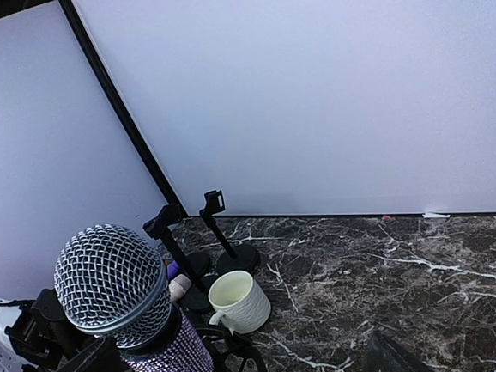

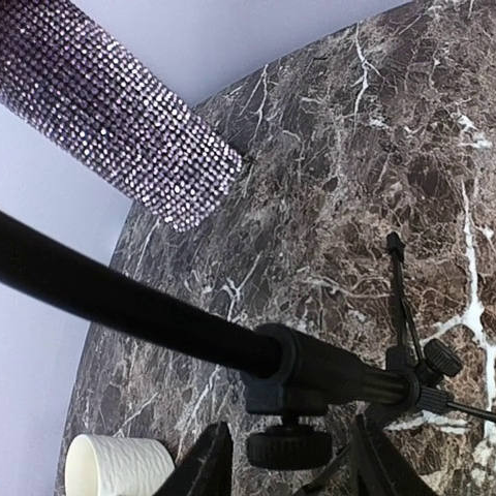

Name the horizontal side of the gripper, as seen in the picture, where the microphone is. left
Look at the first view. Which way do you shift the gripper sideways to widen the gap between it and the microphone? right
